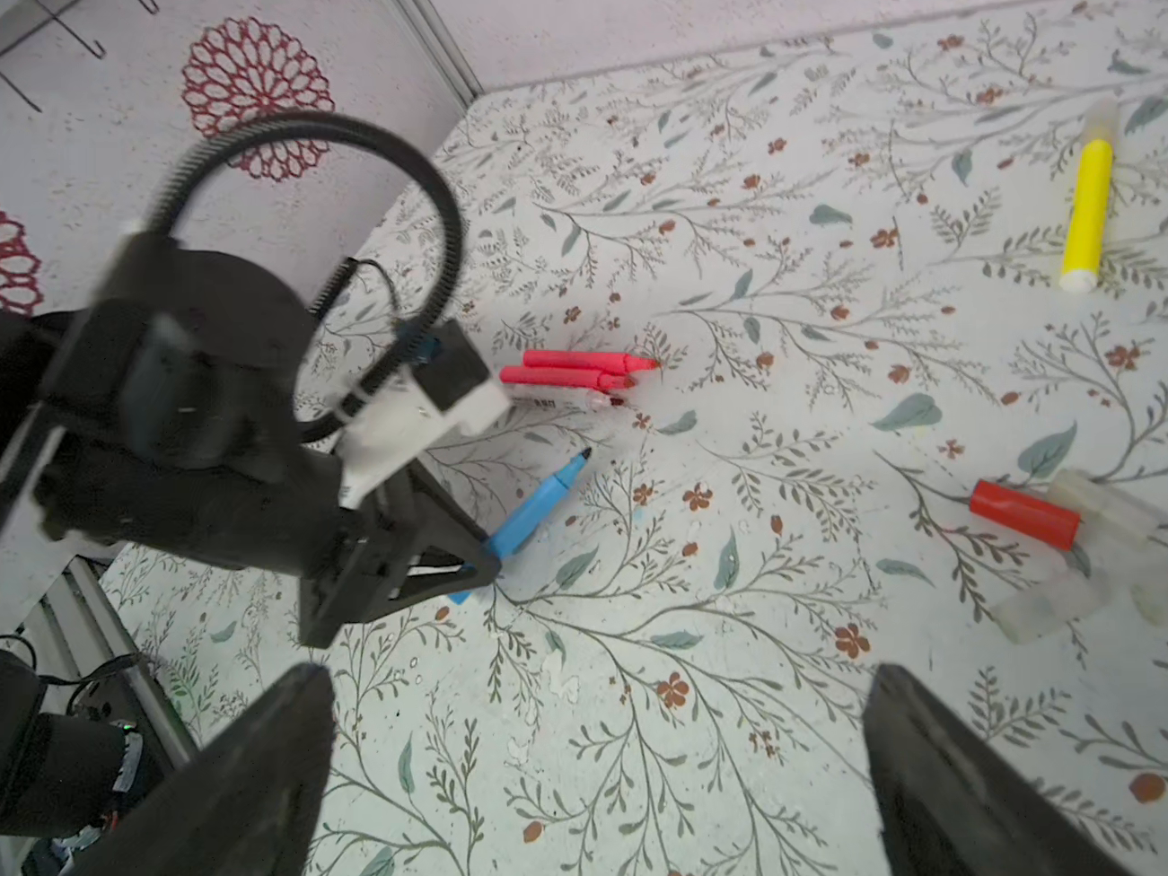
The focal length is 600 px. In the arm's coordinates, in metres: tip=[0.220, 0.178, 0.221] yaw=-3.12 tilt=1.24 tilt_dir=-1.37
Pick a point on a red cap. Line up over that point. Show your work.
Red cap: pixel (1015, 511)
Where the gripper would land: (848, 834)
Error right in the image ~ 0.102 m
Error up in the image ~ 0.099 m
Image right, in the arm's axes = (cos(yaw), sin(yaw)) = (cos(-3.12), sin(-3.12)) = (-1.000, -0.022)
Image up, in the arm's axes = (-sin(yaw), cos(yaw)) = (0.022, -1.000)
Move = error right * image right + error up * image up = 0.102 * (-1.000, -0.022) + 0.099 * (0.022, -1.000) = (-0.100, -0.101) m
Target = tip + move = (0.220, 0.178) + (-0.100, -0.101) = (0.120, 0.077) m
Length of the move = sqrt((-0.100)**2 + (-0.101)**2) = 0.142 m
Lined up already (within 0.02 m)? 0.142 >= 0.02, so no
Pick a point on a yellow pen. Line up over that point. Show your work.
Yellow pen: pixel (1082, 260)
Where the gripper would land: (848, 834)
Error right in the image ~ 0.181 m
Error up in the image ~ 0.212 m
Image right, in the arm's axes = (cos(yaw), sin(yaw)) = (cos(-3.12), sin(-3.12)) = (-1.000, -0.022)
Image up, in the arm's axes = (-sin(yaw), cos(yaw)) = (0.022, -1.000)
Move = error right * image right + error up * image up = 0.181 * (-1.000, -0.022) + 0.212 * (0.022, -1.000) = (-0.176, -0.216) m
Target = tip + move = (0.220, 0.178) + (-0.176, -0.216) = (0.044, -0.038) m
Length of the move = sqrt((-0.176)**2 + (-0.216)**2) = 0.279 m
Lined up already (within 0.02 m)? 0.279 >= 0.02, so no
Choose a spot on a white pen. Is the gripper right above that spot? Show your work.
White pen: pixel (555, 398)
Where the gripper would land: (848, 834)
Error right in the image ~ -0.131 m
Error up in the image ~ 0.238 m
Image right, in the arm's axes = (cos(yaw), sin(yaw)) = (cos(-3.12), sin(-3.12)) = (-1.000, -0.022)
Image up, in the arm's axes = (-sin(yaw), cos(yaw)) = (0.022, -1.000)
Move = error right * image right + error up * image up = -0.131 * (-1.000, -0.022) + 0.238 * (0.022, -1.000) = (0.136, -0.235) m
Target = tip + move = (0.220, 0.178) + (0.136, -0.235) = (0.356, -0.057) m
Length of the move = sqrt(0.136**2 + (-0.235)**2) = 0.272 m
Lined up (within 0.02 m)? 0.272 >= 0.02, so no
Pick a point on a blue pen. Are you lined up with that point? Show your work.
Blue pen: pixel (537, 507)
Where the gripper would land: (848, 834)
Error right in the image ~ -0.139 m
Error up in the image ~ 0.159 m
Image right, in the arm's axes = (cos(yaw), sin(yaw)) = (cos(-3.12), sin(-3.12)) = (-1.000, -0.022)
Image up, in the arm's axes = (-sin(yaw), cos(yaw)) = (0.022, -1.000)
Move = error right * image right + error up * image up = -0.139 * (-1.000, -0.022) + 0.159 * (0.022, -1.000) = (0.142, -0.156) m
Target = tip + move = (0.220, 0.178) + (0.142, -0.156) = (0.362, 0.022) m
Length of the move = sqrt(0.142**2 + (-0.156)**2) = 0.211 m
Lined up (within 0.02 m)? 0.211 >= 0.02, so no
